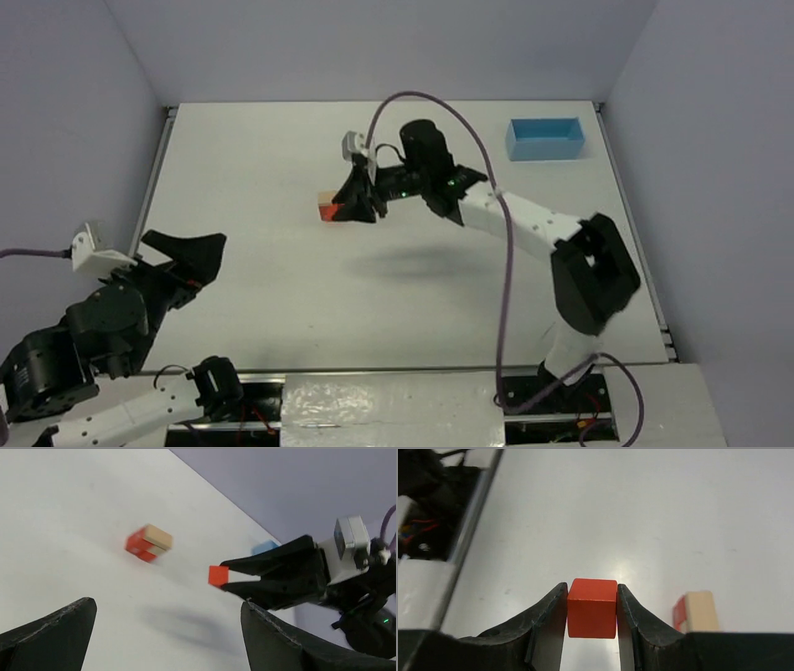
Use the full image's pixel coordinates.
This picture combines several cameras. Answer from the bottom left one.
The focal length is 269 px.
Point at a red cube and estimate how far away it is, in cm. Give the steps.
Pixel: (218, 576)
Opposite edges: (217, 587), (219, 566)
Size in the image = sqrt((219 - 217)^2 + (587 - 566)^2) = 21 px
True size ≈ 3.1 cm
Depth = focal length * true size / size in the image = 269 * 3.1 / 21 = 39.7 cm
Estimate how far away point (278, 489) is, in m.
0.840
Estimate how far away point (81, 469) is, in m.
0.520
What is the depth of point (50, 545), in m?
0.434
